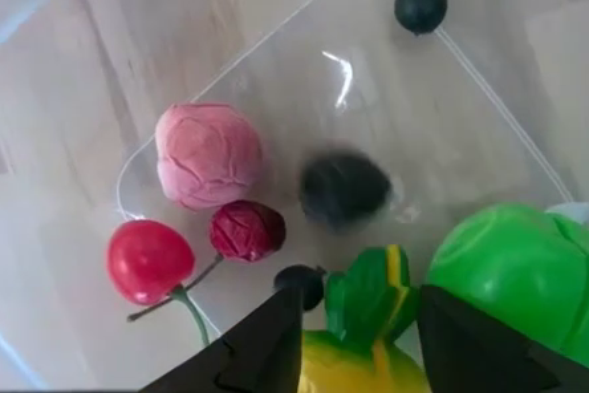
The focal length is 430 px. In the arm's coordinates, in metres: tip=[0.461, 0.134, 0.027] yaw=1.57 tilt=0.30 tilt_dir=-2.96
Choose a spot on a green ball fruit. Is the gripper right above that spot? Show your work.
Green ball fruit: at (536, 284)
Going straight down, the gripper lands at: (369, 307)
Error right in the picture: about 0.036 m
Error up in the picture: about 0.008 m
Picture right, in the arm's axes = (cos(yaw), sin(yaw)) = (cos(1.57), sin(1.57)) = (0.001, 1.000)
Picture up, in the arm's axes = (-sin(yaw), cos(yaw)) = (-1.000, 0.001)
Move = error right * picture right + error up * picture up = 0.036 * (0.001, 1.000) + 0.008 * (-1.000, 0.001) = (-0.008, 0.036) m
New position = tip + move = (0.461, 0.134) + (-0.008, 0.036) = (0.453, 0.170) m
Length of the move = sqrt((-0.008)^2 + 0.036^2) = 0.037 m
Lined up (within 0.02 m)? 0.037 >= 0.02, so no
